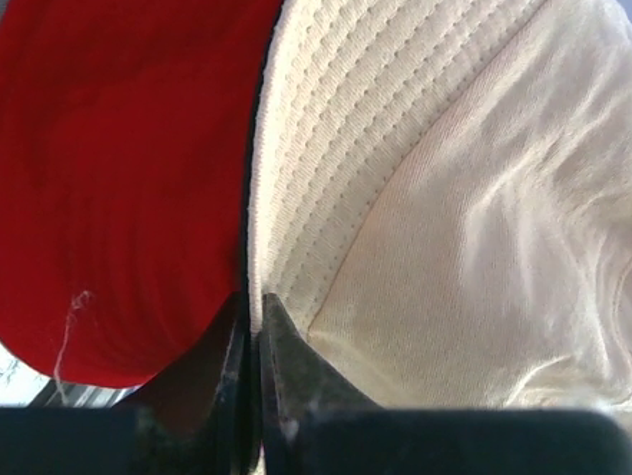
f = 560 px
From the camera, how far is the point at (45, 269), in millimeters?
155
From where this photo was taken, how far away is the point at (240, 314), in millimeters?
124
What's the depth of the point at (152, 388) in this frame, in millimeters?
82
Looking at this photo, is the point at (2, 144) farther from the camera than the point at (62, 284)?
nope
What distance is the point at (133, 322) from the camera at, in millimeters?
166
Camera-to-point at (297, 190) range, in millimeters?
153
